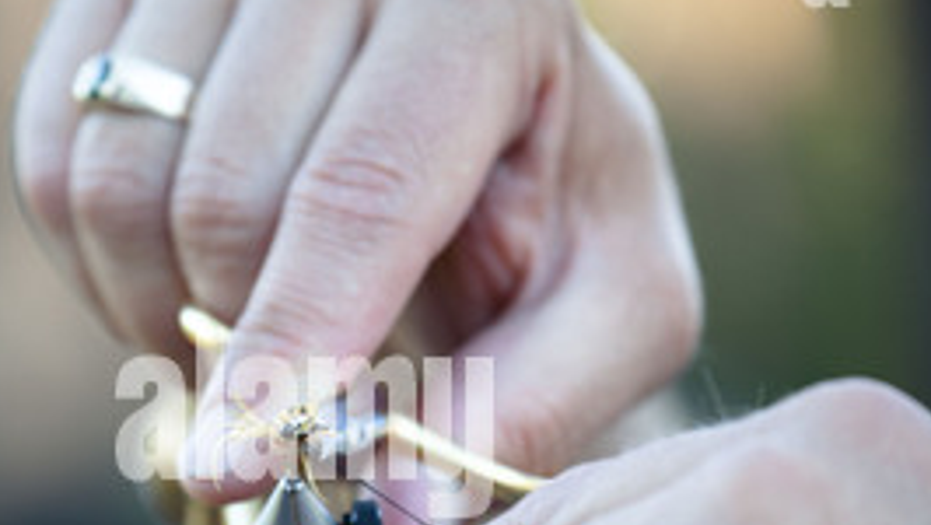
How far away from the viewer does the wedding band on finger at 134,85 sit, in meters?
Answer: 0.379
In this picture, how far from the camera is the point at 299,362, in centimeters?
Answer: 34.5
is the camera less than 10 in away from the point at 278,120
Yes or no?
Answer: no
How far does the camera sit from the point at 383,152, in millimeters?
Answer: 359
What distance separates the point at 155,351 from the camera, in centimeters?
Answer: 41.1
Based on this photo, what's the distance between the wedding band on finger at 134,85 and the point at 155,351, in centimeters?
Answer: 5.5
